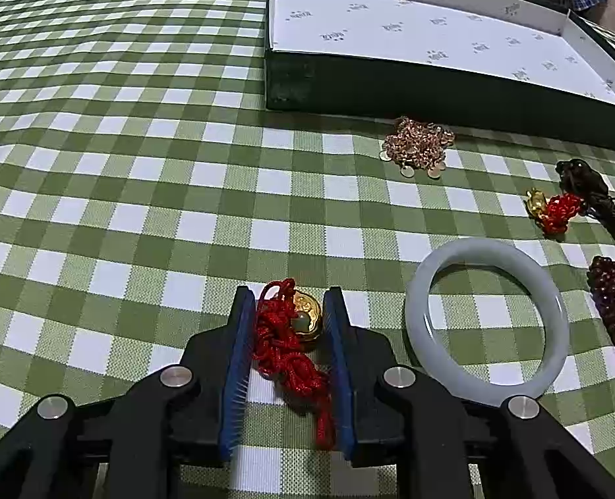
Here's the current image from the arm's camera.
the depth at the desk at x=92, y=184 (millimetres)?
approx. 159 millimetres
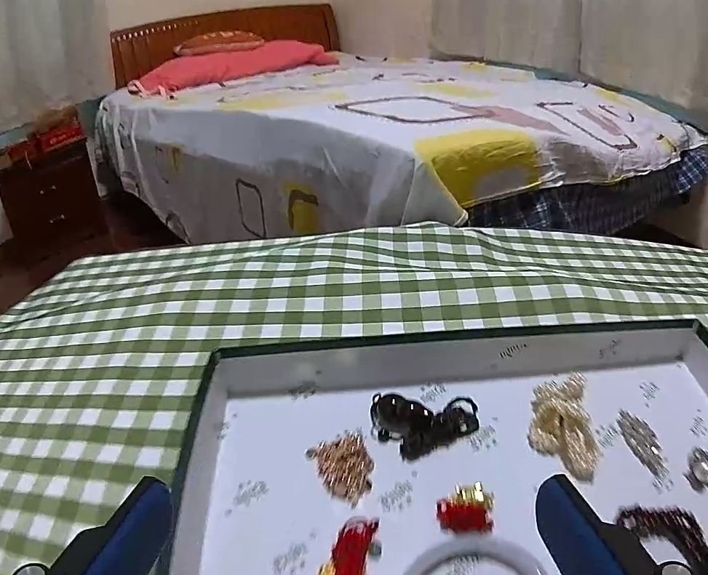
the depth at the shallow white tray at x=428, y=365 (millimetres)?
approx. 258 millimetres
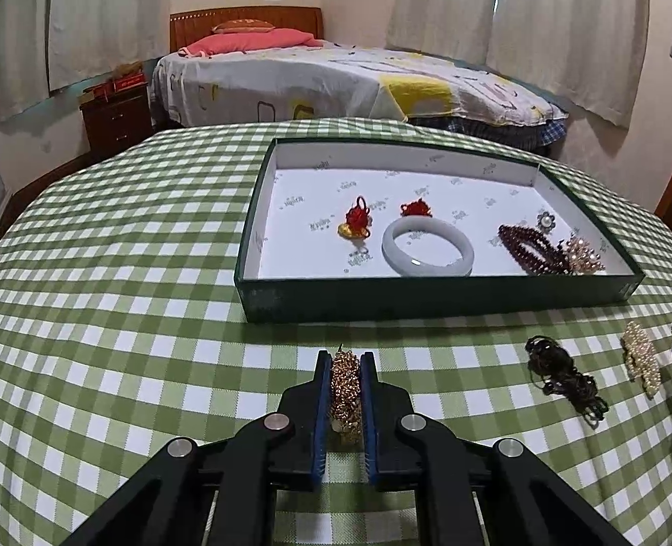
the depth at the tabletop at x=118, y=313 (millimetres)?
approx. 170 millimetres
